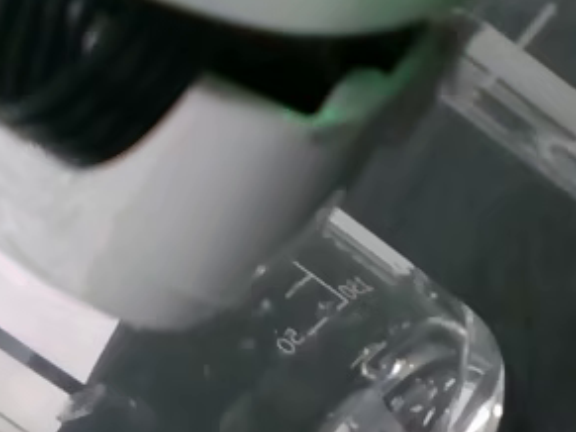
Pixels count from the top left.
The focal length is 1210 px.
How far is the surface at [321, 393] from me, looking through this camera?
207 millimeters.
How far into the scene is the surface at [476, 425], counting from the camera?
184 millimeters.
What distance is the surface at [323, 258] from the camera at?
204 millimeters.
distance from camera to the surface at [337, 320]?
208 millimeters.
How far apart, point to point, are the surface at [476, 425] and the surface at [337, 320]?
35 millimeters.
what depth is the surface at [375, 407] at
204 millimeters.
Compute the norm of the vector from the surface at [388, 391] to the surface at [323, 258].
25 millimeters.
